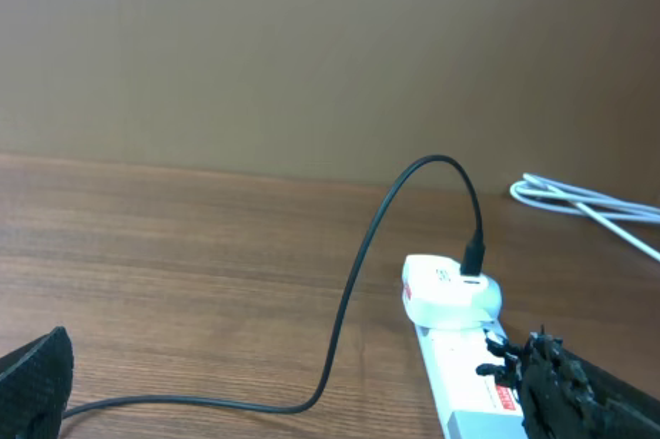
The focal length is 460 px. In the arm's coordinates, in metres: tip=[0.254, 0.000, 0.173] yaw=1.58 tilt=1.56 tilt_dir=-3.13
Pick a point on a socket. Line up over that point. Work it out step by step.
Socket: at (455, 352)
Where the gripper would land: below the image
Gap right in the image ≈ 0.127 m
Gap up in the image ≈ 0.175 m
Image right, in the arm's axes = (cos(yaw), sin(yaw)) = (cos(1.58), sin(1.58)) = (-0.009, 1.000)
Image up, in the arm's axes = (-sin(yaw), cos(yaw)) = (-1.000, -0.009)
Move = gap right * image right + gap up * image up = 0.127 * (-0.009, 1.000) + 0.175 * (-1.000, -0.009) = (-0.176, 0.125) m
New position = tip + move = (0.254, 0.000) + (-0.176, 0.125) = (0.078, 0.125) m
Length of the move = sqrt((-0.176)^2 + 0.125^2) = 0.216 m
Lined up before the move (within 0.02 m)? 0.216 >= 0.02, so no
